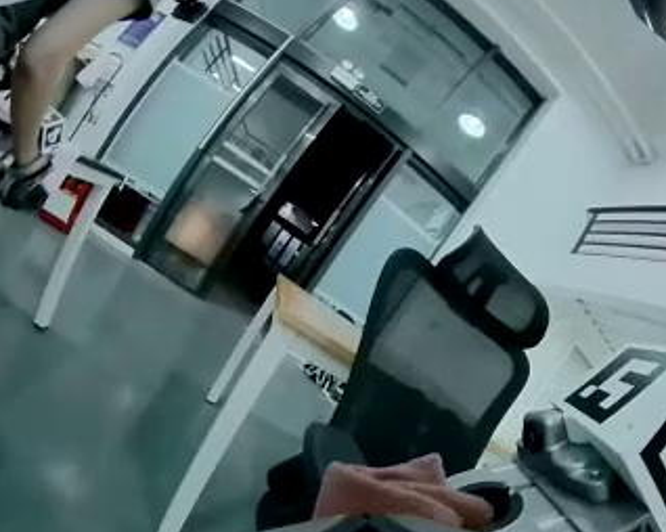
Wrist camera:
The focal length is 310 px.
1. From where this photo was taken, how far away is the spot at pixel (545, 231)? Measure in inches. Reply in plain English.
The spot at pixel (545, 231) is at a depth of 132.9 inches.
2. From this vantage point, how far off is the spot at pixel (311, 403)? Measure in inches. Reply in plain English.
Measured from the camera, the spot at pixel (311, 403) is 90.3 inches away.
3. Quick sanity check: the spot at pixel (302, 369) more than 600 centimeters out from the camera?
No.
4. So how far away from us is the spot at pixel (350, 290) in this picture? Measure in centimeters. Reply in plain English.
From the lens, the spot at pixel (350, 290) is about 338.5 centimeters away.
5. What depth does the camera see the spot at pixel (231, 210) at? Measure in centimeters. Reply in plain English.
Along the camera's viewing axis, the spot at pixel (231, 210) is 318.2 centimeters out.
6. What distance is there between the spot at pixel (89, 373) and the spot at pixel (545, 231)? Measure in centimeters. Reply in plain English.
The segment joining the spot at pixel (89, 373) and the spot at pixel (545, 231) has a length of 424.0 centimeters.
